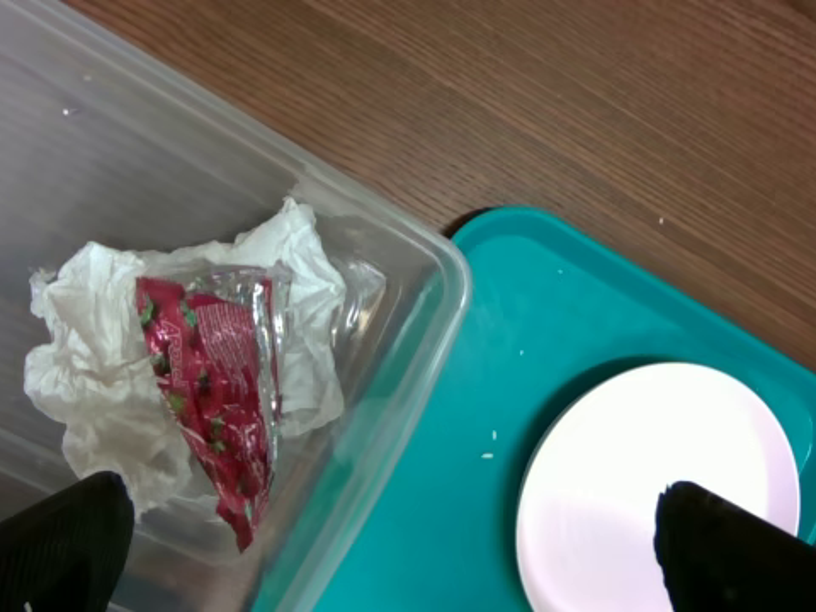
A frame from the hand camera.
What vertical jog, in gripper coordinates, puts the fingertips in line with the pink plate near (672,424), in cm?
14.1cm down

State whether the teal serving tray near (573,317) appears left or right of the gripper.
right

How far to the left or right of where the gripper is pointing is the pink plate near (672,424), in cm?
17.0cm right

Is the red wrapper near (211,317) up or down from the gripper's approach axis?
down

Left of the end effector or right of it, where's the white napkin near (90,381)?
left

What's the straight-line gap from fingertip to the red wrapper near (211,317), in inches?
6.5in

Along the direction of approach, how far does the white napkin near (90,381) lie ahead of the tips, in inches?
5.3in

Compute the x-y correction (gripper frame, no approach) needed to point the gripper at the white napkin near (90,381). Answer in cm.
13.7cm left, 6.6cm down

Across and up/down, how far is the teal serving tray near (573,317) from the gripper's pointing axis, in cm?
10.6cm right, 7.7cm down

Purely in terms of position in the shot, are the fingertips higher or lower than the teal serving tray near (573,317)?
lower

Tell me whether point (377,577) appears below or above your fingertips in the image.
below

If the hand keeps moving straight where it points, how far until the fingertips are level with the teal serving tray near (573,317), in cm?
22.3cm

